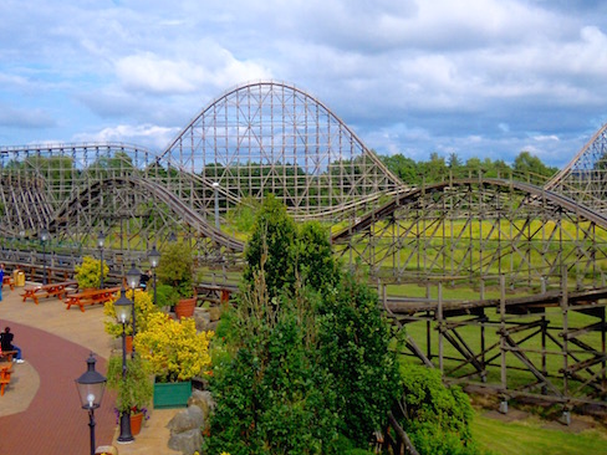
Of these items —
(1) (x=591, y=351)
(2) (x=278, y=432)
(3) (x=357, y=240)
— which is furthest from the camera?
(3) (x=357, y=240)

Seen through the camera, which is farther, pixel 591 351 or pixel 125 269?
pixel 125 269

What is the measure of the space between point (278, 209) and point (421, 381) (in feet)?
26.6

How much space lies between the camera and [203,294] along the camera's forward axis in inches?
925

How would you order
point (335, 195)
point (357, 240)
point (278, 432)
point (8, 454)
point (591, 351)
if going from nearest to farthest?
point (278, 432) → point (8, 454) → point (591, 351) → point (357, 240) → point (335, 195)

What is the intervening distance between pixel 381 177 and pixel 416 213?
50.5ft

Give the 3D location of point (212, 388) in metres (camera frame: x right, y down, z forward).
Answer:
(-1.17, 2.05, 8.86)

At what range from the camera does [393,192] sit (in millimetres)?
33887

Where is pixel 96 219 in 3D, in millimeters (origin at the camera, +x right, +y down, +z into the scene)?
(-9678, -377, 32140)

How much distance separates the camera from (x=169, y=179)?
3305 centimetres

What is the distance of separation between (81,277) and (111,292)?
1.42 meters

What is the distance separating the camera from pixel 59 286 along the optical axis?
24.2m

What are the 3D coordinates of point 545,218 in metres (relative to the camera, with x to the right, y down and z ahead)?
(6.31, -0.25, 18.20)

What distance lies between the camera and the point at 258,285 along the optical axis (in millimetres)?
9641

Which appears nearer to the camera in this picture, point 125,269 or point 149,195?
point 125,269

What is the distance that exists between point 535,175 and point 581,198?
14.3 m

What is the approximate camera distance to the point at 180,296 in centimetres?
2093

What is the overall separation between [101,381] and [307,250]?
8214 mm

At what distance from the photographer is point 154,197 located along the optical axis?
28.6 m

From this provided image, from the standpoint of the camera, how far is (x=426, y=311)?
51.9 ft

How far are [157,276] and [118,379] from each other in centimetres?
919

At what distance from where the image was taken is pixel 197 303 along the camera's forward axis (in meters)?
23.5

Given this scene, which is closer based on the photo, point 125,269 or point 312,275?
point 312,275
